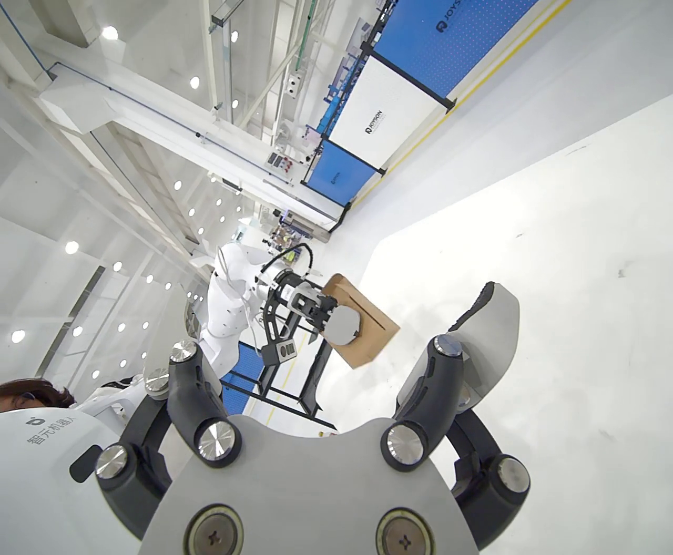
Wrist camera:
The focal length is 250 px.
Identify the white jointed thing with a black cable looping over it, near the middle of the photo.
It is a robot arm with a gripper on its end.
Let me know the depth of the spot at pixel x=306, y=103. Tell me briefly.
Close to 5.55 m.
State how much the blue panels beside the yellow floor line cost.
I can't tell what the panels cost from a photo.
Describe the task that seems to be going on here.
A robot seems to be handling a brown cardboard item at the edge of a white work surface.
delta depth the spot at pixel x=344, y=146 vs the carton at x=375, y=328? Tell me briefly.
3.12 m, approximately.
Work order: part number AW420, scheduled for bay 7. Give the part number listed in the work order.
AW420
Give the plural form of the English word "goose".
Geese
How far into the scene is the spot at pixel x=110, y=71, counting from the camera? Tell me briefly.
Roughly 3.06 m from the viewpoint.
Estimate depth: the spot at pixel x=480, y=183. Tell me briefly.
The camera is 1.62 m from the spot at pixel x=480, y=183.
